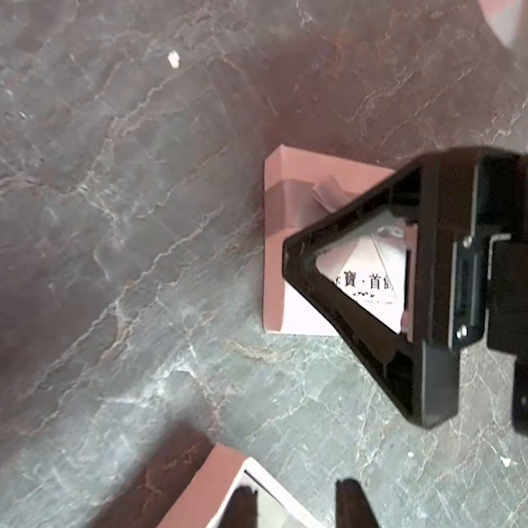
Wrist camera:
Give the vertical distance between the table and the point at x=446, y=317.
It's 103 millimeters up.
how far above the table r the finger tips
The tips are 95 millimeters up.
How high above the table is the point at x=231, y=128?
It's 0 millimeters up.
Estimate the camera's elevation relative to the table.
It's 189 millimeters up.
